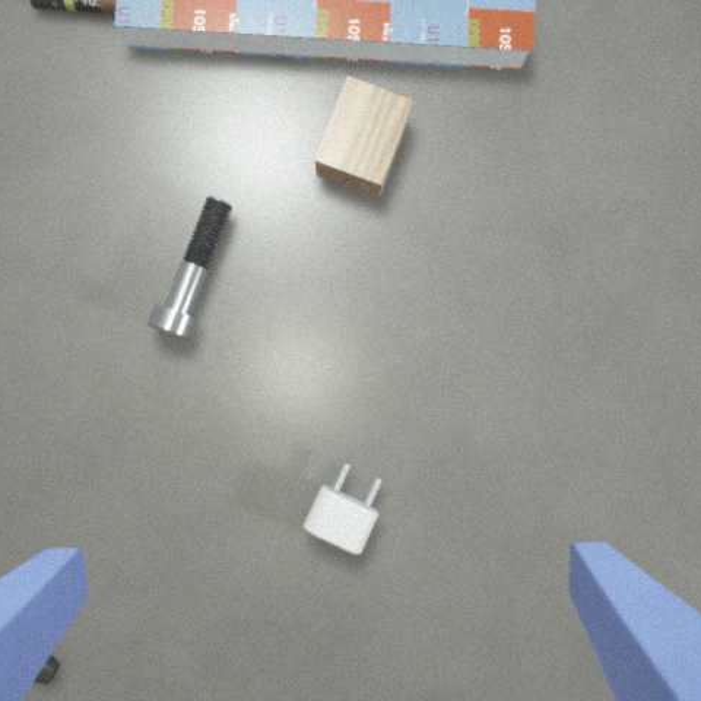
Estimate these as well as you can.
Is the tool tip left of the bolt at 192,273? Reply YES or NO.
NO.

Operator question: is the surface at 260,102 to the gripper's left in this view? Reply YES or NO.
YES.

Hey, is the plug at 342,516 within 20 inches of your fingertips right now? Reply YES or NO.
YES.

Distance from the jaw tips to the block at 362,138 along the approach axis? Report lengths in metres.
0.281

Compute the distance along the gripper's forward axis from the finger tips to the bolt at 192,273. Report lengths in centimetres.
25.7

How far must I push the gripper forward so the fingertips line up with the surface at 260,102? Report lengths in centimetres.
31.1

